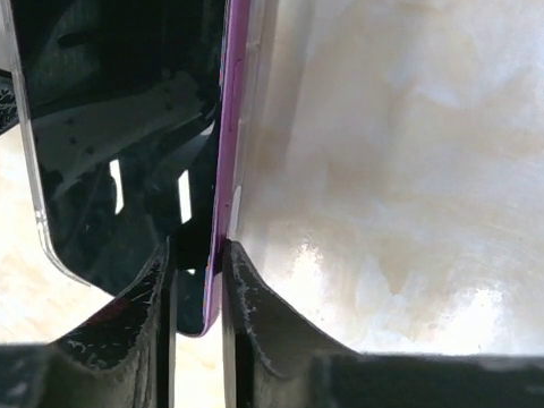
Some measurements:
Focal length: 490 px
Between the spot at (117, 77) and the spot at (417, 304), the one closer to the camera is the spot at (117, 77).
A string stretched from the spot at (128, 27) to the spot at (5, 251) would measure 13.8 centimetres.
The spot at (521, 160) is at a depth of 12.2 centimetres.
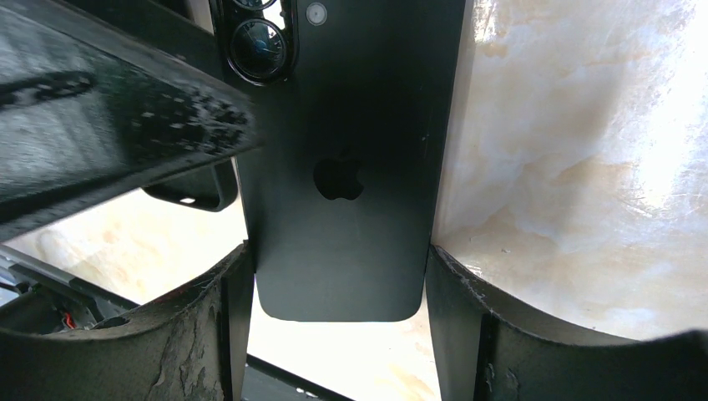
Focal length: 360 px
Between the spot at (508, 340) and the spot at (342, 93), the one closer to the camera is the spot at (508, 340).
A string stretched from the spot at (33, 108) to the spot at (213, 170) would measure 11.5 centimetres.
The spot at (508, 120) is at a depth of 11.4 centimetres.
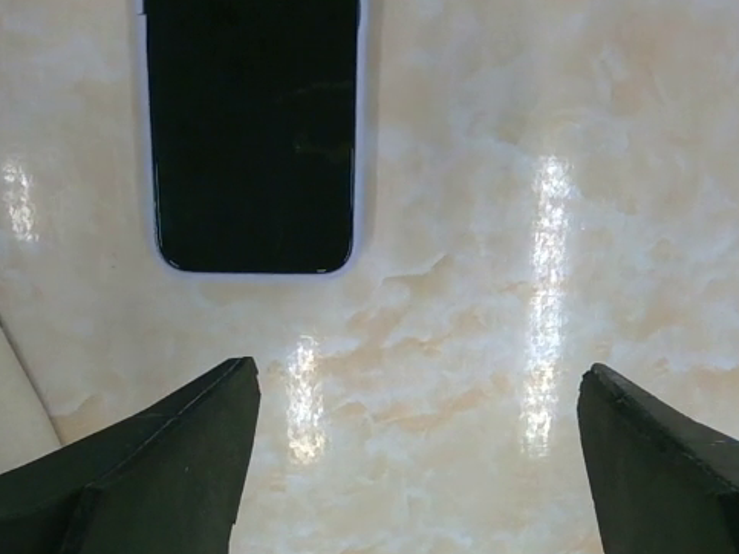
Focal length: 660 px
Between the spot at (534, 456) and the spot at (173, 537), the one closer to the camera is the spot at (173, 537).
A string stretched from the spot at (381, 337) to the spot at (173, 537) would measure 17.0 centimetres.
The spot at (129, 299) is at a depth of 25.5 centimetres.
